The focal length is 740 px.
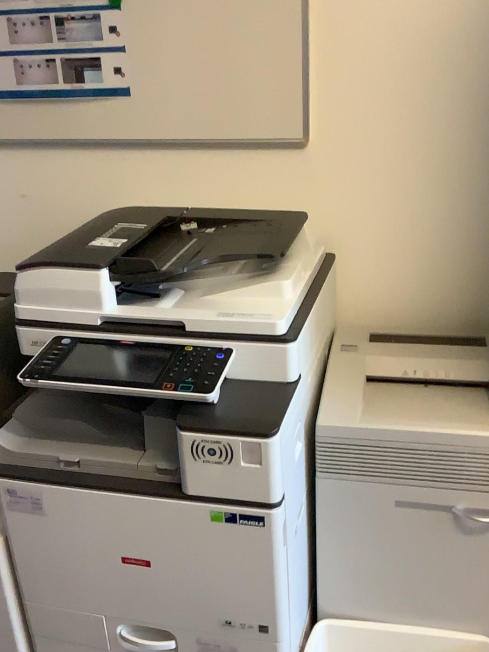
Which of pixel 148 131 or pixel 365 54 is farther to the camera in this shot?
pixel 148 131

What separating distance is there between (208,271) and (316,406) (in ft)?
1.22

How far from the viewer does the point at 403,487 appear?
1.49m

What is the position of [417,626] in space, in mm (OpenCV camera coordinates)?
(381, 662, 1615)

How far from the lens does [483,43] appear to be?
5.14 ft

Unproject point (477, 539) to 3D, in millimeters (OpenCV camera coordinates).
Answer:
(475, 437, 1504)

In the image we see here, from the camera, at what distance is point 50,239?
6.44ft

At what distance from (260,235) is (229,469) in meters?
0.65

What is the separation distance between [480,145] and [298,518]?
0.91m

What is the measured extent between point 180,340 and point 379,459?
47cm

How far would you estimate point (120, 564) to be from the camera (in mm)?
1459

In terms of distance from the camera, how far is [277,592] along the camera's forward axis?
1.45 meters

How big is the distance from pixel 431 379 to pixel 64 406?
78cm

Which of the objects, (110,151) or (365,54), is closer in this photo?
(365,54)

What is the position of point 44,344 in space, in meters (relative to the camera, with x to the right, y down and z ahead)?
(-0.40, 0.04, 1.47)

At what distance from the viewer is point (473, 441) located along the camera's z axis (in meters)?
1.40

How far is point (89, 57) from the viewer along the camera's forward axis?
1743 millimetres

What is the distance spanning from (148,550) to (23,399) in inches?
16.6

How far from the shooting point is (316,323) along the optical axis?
4.92 feet

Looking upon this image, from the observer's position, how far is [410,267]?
5.90ft
